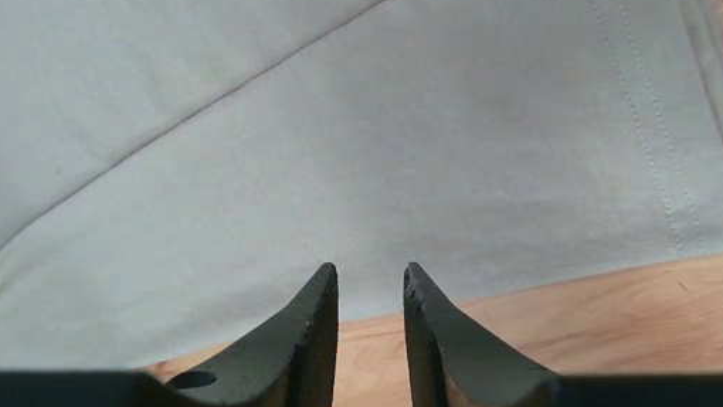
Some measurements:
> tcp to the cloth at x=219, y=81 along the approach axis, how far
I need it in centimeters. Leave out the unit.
10.4
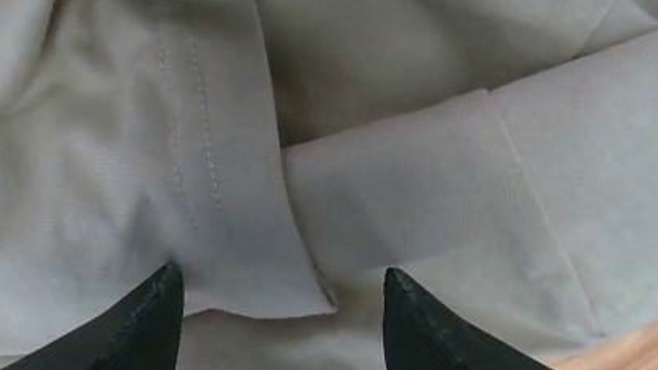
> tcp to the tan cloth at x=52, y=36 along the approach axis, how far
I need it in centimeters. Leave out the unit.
3.8
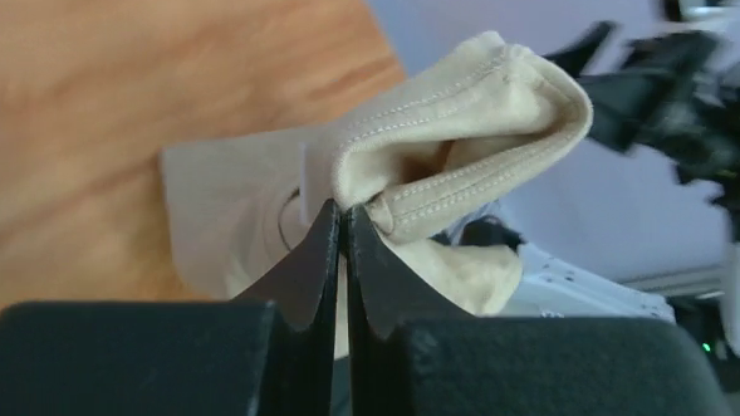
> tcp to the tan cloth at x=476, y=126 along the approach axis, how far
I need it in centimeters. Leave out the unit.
3.2
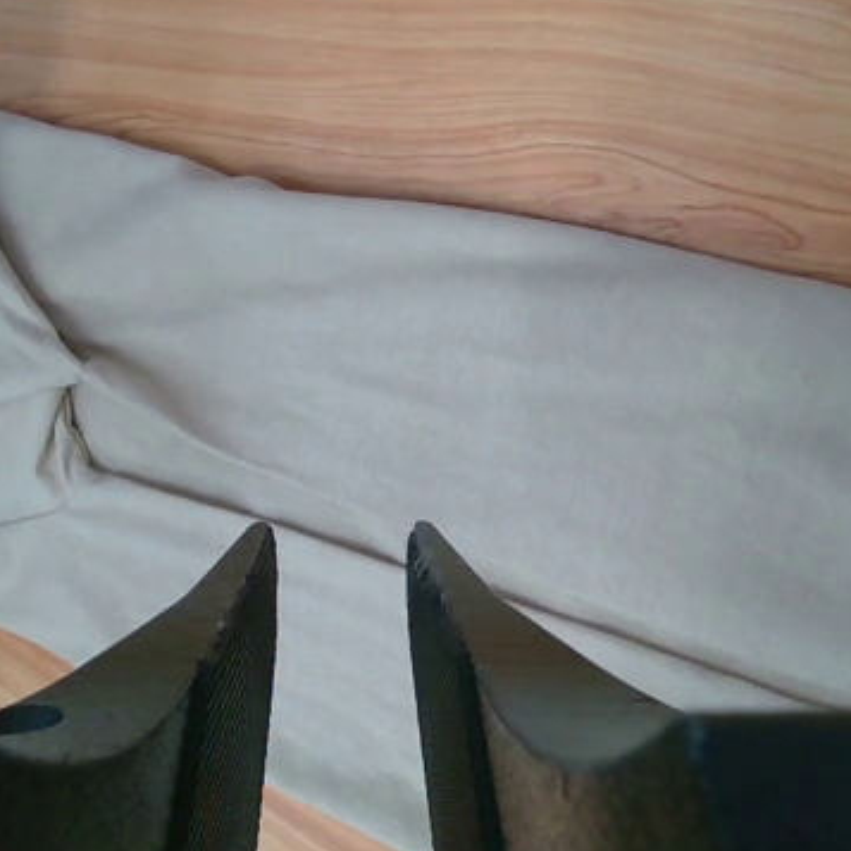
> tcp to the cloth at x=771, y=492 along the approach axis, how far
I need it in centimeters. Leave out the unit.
6.0
